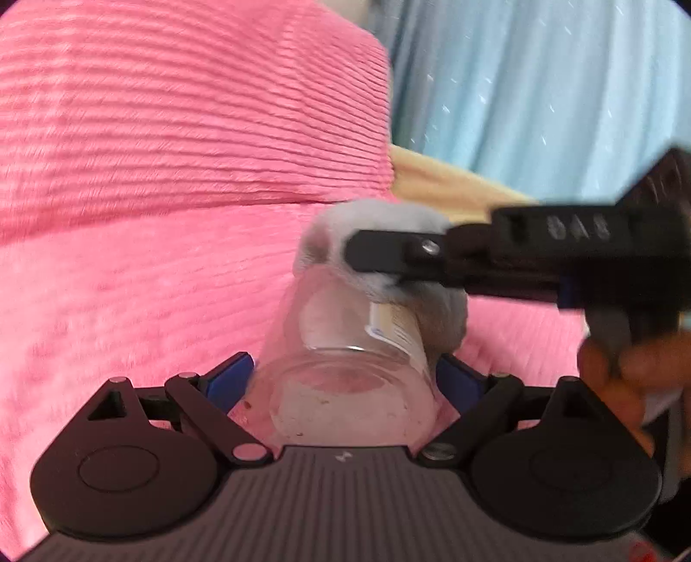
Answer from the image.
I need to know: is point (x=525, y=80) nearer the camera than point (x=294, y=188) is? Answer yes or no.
No.

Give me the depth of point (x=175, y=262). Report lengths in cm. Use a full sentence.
Point (x=175, y=262) lies at roughly 26.9 cm from the camera.

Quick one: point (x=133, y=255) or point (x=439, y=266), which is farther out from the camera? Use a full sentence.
In terms of distance to the camera, between point (x=439, y=266) and point (x=133, y=255) the larger belongs to point (x=133, y=255).

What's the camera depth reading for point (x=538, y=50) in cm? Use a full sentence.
The image puts point (x=538, y=50) at a depth of 57.8 cm.

